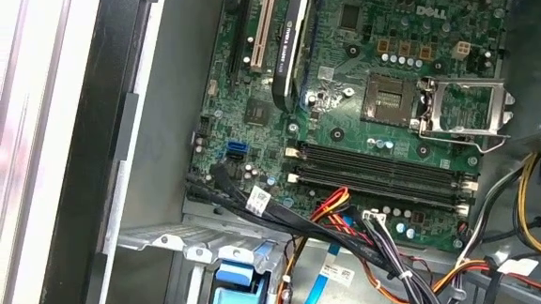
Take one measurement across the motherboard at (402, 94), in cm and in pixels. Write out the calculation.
True size ≈ 25.3 cm
Edge pixels: (213, 53), (508, 117)
Size in the image = √((508 − 213)² + (117 − 53)²) = 302 px
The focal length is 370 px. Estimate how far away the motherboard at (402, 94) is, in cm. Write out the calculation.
Distance = focal length × true size / size in the image = 370 × 25.3 / 302 = 31.0 cm
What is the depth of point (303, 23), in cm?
25.8
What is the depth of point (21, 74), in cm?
35.2
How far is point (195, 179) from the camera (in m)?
0.296
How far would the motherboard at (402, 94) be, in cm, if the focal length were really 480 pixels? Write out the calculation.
Distance = focal length × true size / size in the image = 480 × 25.3 / 302 = 40.2 cm
